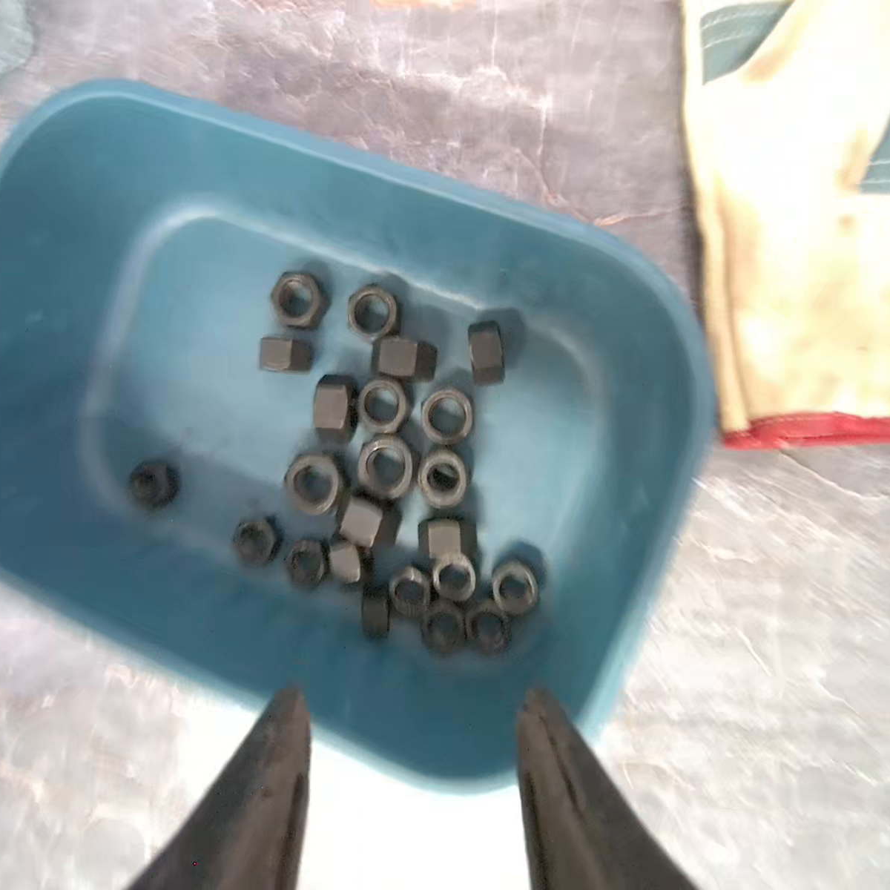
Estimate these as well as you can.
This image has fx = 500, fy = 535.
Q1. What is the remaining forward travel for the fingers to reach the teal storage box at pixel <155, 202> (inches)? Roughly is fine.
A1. 7 in

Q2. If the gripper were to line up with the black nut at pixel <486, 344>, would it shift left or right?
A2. right

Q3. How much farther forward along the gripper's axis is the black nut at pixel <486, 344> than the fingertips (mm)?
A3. 120 mm

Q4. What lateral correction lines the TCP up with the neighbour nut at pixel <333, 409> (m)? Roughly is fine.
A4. 0.03 m left

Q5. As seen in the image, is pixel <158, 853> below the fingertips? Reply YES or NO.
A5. YES

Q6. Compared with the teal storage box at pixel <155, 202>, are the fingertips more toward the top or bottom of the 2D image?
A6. bottom

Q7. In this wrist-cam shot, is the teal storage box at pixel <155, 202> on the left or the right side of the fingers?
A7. left

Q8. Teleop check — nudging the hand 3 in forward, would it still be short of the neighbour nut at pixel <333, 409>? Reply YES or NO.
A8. YES

